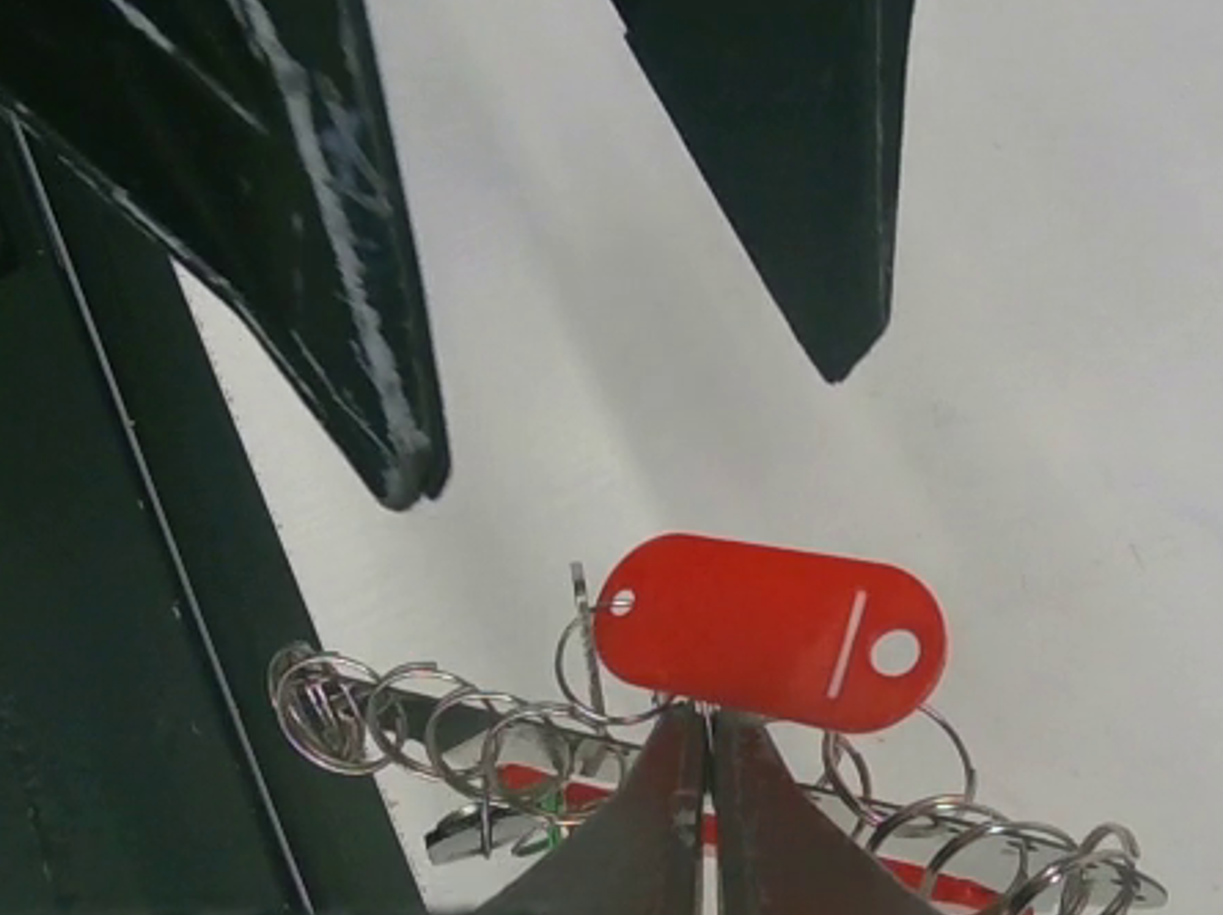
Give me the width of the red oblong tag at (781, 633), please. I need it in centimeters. Around 2.0 cm, I'd say.
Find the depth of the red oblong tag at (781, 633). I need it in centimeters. 13.2 cm, roughly.
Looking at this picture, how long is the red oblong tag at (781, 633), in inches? Somewhere around 1.8 in.
